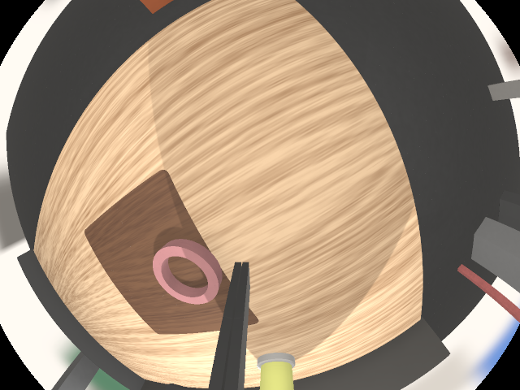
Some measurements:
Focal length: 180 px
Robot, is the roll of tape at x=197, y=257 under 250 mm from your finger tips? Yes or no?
yes
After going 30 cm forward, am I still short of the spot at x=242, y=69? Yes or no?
no
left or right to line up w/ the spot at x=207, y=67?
Left, judging by the image.
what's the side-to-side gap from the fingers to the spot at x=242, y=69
Just about 1.2 cm left.
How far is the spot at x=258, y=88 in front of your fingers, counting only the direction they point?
Roughly 13.2 cm.
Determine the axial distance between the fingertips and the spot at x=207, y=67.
Roughly 13.5 cm ahead of the tips.
